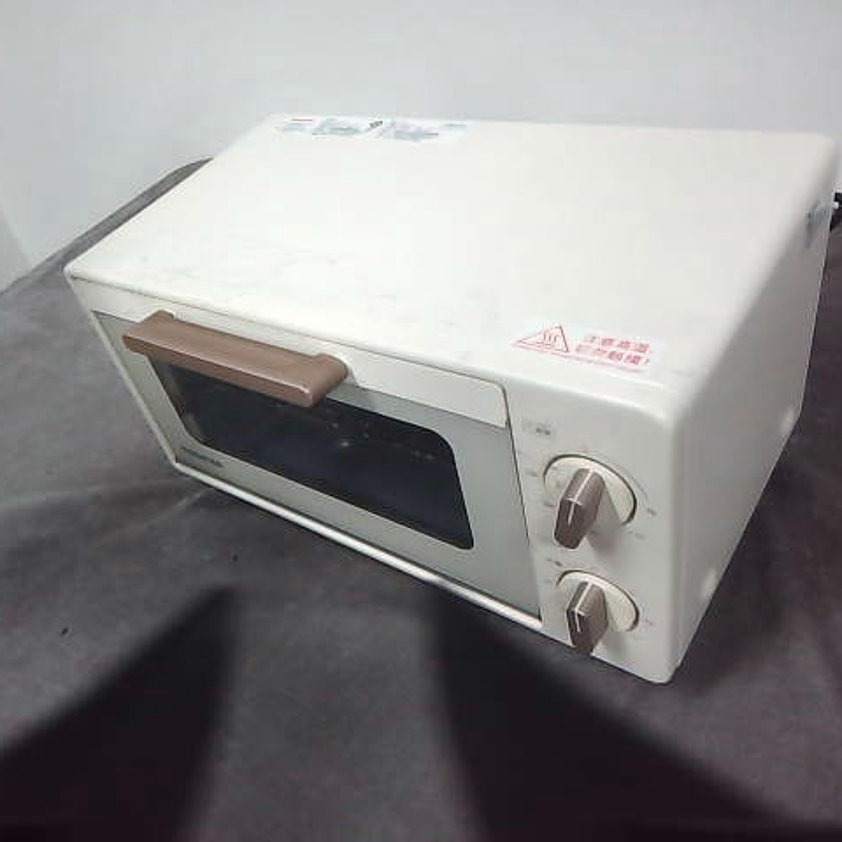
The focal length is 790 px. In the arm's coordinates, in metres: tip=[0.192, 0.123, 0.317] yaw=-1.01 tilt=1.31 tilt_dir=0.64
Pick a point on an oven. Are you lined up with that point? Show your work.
Oven: pixel (488, 351)
Where the gripper would land, going straight down: below the image
Offset right in the image: about 0.040 m
Offset up in the image: about 0.185 m
Image right, in the arm's axes = (cos(yaw), sin(yaw)) = (cos(-1.01), sin(-1.01)) = (0.532, -0.847)
Image up, in the arm's axes = (-sin(yaw), cos(yaw)) = (0.847, 0.532)
Move = offset right * image right + offset up * image up = 0.040 * (0.532, -0.847) + 0.185 * (0.847, 0.532) = (0.178, 0.065) m
Target = tip + move = (0.192, 0.123) + (0.178, 0.065) = (0.370, 0.188) m
Length of the move = sqrt(0.178^2 + 0.065^2) = 0.189 m
Lined up (within 0.02 m)? 0.189 >= 0.02, so no
